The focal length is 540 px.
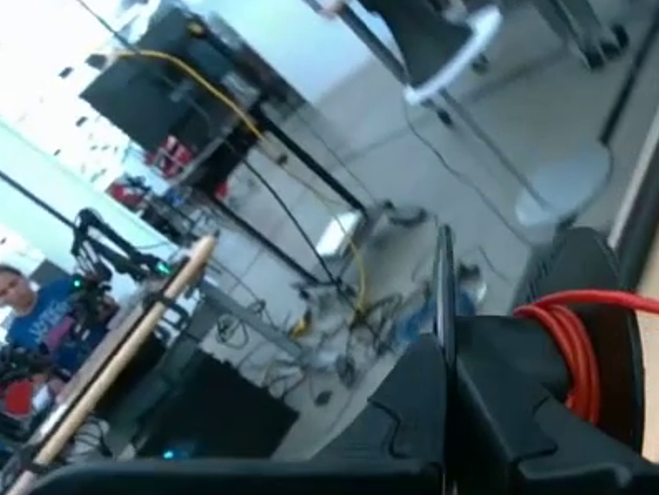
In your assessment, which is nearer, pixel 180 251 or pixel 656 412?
pixel 656 412

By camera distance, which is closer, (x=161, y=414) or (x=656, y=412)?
(x=656, y=412)

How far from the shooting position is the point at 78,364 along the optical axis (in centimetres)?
261.3

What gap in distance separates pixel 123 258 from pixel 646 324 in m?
2.453

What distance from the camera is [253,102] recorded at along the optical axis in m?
2.508

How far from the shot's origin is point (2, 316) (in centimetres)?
271.5

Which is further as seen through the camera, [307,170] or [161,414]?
[307,170]

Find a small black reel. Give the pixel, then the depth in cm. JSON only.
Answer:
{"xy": [580, 364], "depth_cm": 11.0}

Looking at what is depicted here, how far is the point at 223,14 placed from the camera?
216.97 inches

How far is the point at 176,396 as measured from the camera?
2199mm

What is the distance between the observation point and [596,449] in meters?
0.056

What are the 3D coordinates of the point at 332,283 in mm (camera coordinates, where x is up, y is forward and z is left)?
(-183, 2766, -25)

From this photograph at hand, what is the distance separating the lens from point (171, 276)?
7.151ft

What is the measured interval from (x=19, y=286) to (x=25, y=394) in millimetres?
502

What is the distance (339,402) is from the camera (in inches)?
84.21

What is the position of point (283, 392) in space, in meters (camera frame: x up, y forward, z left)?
(-0.681, 2.547, 0.210)

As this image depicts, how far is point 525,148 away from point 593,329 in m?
2.375

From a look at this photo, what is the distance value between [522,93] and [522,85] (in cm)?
11.5
